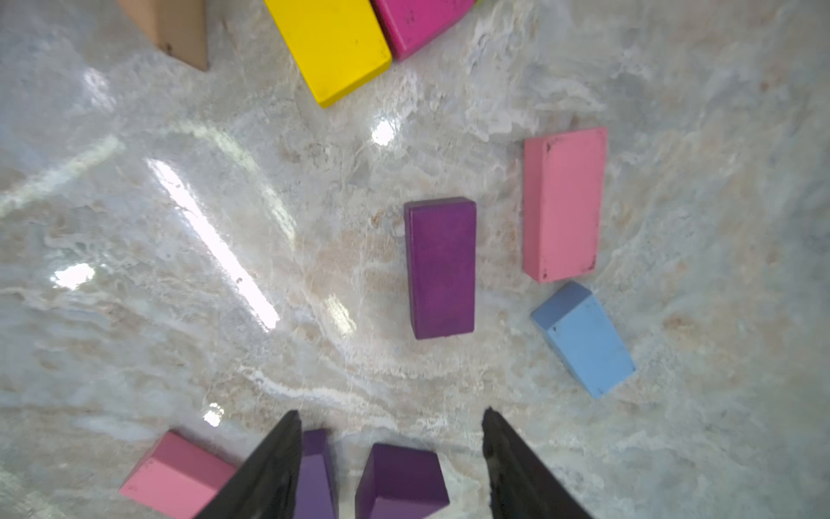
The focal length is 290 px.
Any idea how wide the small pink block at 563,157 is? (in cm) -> 3.2 cm
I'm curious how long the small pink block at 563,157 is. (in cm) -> About 5.9 cm.
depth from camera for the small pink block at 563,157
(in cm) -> I'd estimate 11.9 cm.
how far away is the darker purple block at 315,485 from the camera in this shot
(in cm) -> Maybe 15.8 cm.
